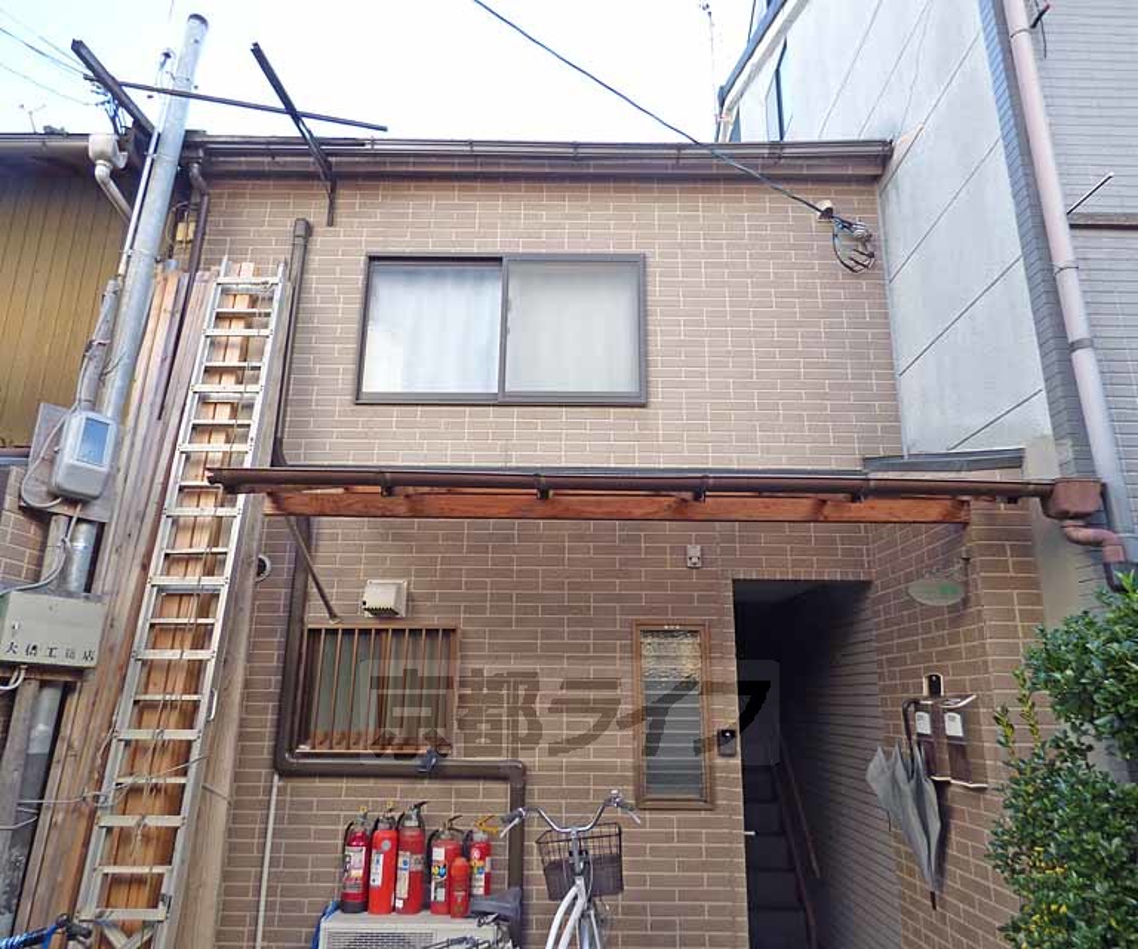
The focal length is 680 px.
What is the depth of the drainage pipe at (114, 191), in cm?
397.1
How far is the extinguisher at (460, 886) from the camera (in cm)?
299.7
